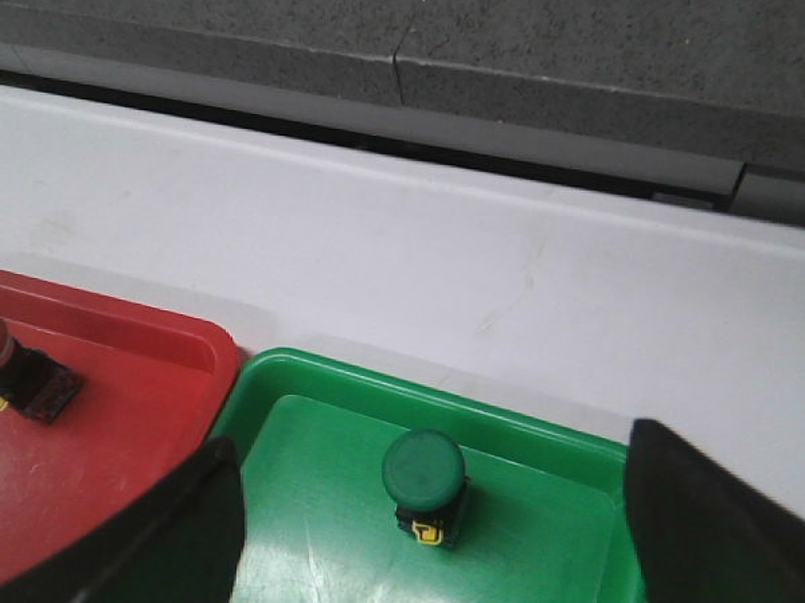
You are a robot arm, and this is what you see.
To approach the red tray near (156, 367), should a gripper at the image's centre head right or left in the picture?
left

If the robot was trying to centre the red tray near (156, 367), did its aim overshoot to the left?
no

